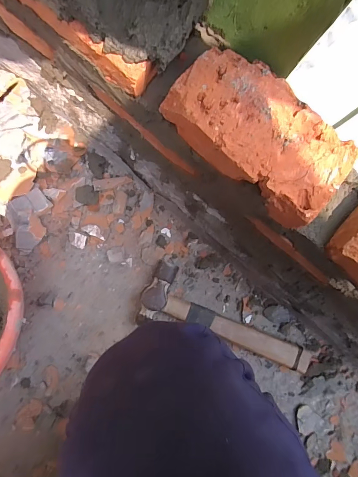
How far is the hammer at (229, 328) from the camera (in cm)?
54.0
